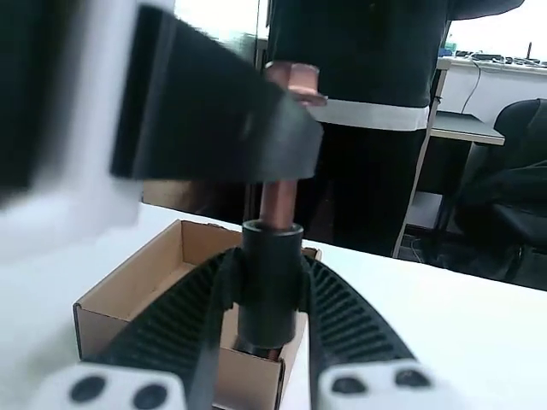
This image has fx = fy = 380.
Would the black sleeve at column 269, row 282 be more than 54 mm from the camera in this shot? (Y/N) Y
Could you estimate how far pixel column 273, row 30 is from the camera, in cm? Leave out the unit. 84.9
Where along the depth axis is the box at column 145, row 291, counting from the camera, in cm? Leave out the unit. 35.9
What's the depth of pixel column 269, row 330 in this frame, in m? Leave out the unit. 0.129
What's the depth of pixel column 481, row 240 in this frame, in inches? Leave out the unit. 69.2
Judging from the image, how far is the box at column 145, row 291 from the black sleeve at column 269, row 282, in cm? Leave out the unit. 27.1
